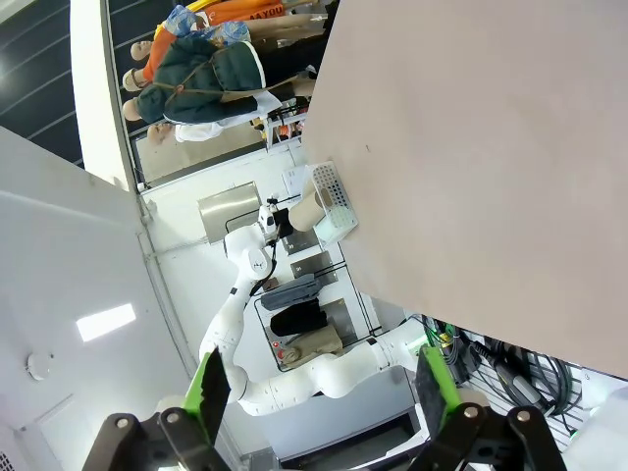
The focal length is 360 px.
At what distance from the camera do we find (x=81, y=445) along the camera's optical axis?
1544 mm

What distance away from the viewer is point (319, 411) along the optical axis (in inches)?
154.33

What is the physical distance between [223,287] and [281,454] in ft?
7.184

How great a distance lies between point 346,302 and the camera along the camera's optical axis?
171.06 inches

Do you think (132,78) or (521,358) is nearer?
(521,358)

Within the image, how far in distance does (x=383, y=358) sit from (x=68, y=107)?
4659 mm

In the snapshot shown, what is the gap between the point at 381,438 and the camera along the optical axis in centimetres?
491.4

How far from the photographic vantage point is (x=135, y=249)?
3.609 metres

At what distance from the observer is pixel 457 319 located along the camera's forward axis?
56.7 cm

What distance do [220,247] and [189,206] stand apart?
0.642m

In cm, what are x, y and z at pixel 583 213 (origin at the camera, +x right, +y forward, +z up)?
(23.5, 25.0, 3.0)

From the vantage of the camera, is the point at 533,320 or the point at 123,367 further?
the point at 123,367

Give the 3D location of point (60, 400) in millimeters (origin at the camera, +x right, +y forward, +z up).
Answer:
(-1467, 1538, -879)

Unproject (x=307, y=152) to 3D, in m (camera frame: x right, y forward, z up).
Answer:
(-0.029, 1.231, 0.336)

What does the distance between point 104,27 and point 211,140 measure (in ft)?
7.821

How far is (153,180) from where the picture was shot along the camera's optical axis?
4.146 meters

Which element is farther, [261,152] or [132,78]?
[261,152]

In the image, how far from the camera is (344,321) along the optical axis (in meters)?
4.340

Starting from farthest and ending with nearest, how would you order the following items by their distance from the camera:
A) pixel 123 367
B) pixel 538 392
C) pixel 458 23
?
pixel 123 367
pixel 538 392
pixel 458 23

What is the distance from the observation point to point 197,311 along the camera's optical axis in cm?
417.3

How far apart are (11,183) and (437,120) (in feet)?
7.713

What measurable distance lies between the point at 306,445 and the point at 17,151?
164.02 inches

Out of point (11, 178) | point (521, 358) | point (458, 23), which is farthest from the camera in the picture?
point (11, 178)
